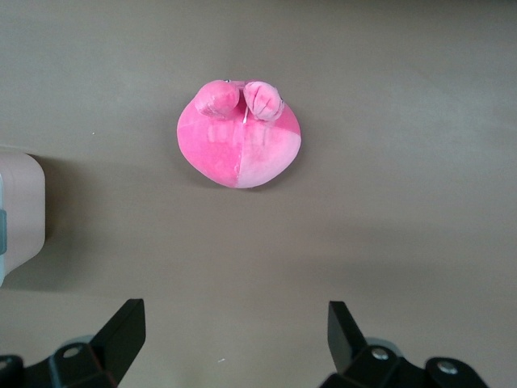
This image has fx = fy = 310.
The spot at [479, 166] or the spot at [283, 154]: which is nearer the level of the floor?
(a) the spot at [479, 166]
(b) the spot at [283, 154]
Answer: (a)
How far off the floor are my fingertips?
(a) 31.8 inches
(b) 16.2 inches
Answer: (b)
